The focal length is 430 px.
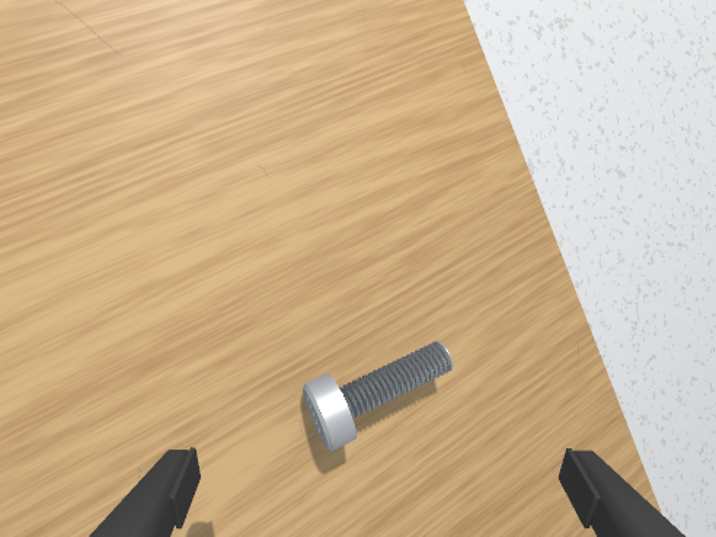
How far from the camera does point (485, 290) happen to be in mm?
233

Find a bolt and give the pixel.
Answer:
(370, 392)

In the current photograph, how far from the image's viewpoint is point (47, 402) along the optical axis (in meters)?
0.165

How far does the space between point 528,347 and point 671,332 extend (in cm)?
11.7

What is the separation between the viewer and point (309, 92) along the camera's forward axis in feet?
0.656

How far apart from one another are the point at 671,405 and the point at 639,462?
4.4cm

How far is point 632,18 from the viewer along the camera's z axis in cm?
27.1

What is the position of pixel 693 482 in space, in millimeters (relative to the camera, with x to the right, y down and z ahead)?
(226, 144, 289)

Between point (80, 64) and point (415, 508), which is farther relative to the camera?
point (415, 508)

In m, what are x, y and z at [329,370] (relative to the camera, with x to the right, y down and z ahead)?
(-0.013, 0.048, 0.203)

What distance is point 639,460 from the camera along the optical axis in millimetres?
272

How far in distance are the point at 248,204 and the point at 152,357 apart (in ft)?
0.248

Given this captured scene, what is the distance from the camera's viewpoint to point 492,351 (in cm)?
23.4

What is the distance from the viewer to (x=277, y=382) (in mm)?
194

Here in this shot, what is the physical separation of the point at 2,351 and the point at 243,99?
13.7 cm

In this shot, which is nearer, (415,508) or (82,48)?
(82,48)

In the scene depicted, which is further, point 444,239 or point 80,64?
point 444,239

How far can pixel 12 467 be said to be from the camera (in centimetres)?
16.1
